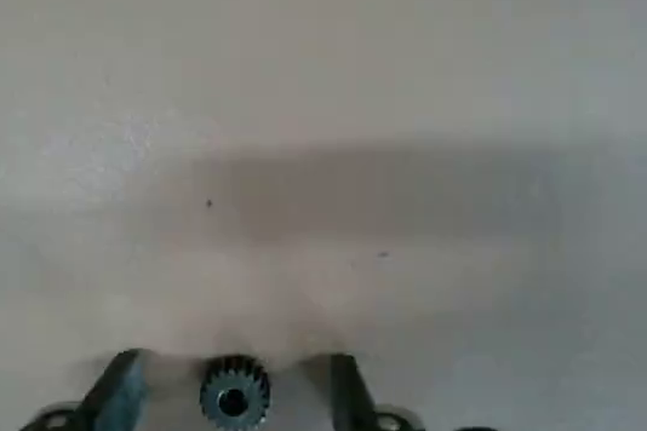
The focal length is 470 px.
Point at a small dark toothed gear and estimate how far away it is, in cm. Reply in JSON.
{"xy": [236, 383], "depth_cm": 14.4}
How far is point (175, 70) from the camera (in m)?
0.15
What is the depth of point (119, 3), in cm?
14.6
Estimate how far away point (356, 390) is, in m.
0.12
